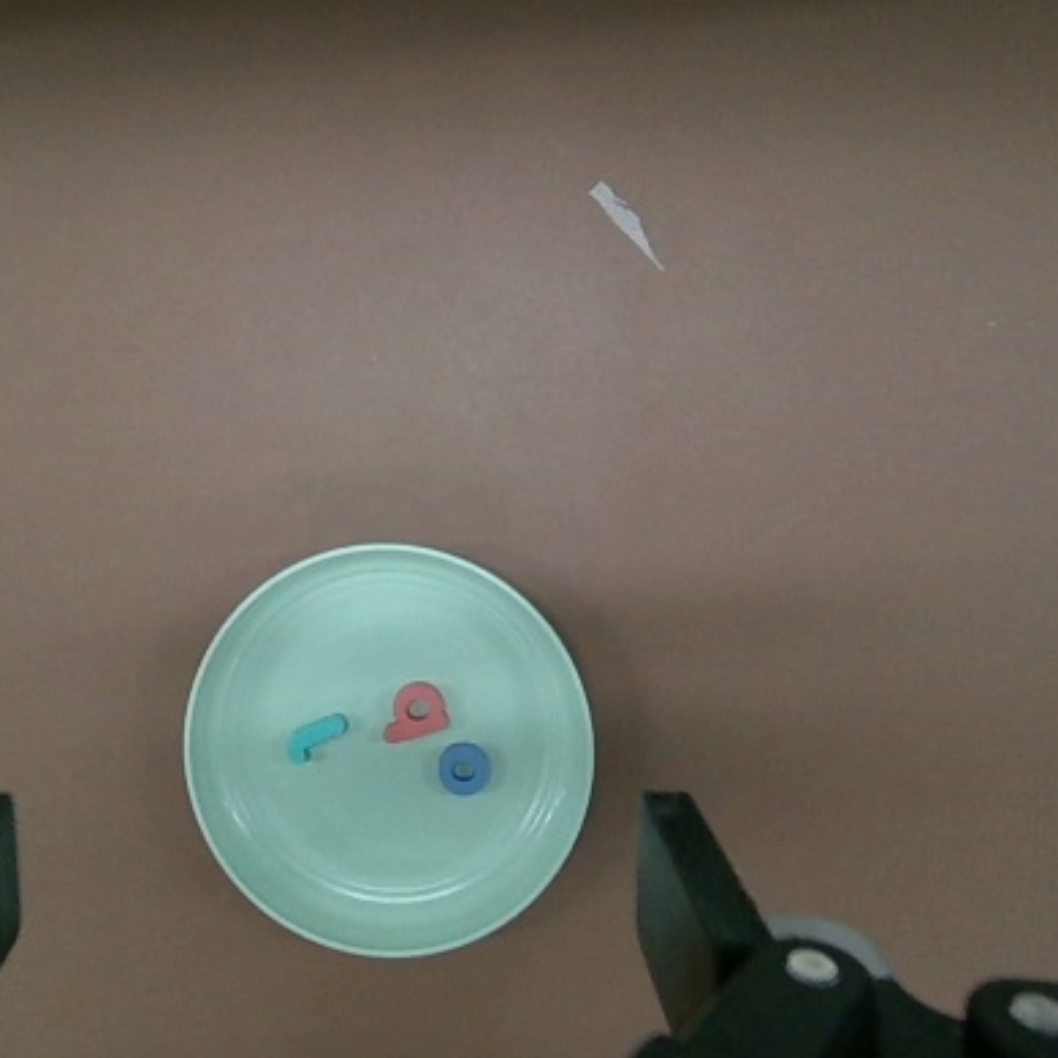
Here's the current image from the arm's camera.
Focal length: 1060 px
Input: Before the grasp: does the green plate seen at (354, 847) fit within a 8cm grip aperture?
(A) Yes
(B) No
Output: B
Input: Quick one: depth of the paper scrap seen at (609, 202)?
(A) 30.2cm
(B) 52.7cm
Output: B
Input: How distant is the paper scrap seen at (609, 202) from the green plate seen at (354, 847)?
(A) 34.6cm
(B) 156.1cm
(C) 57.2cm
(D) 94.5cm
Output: A
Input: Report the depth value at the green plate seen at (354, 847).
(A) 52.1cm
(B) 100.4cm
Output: A
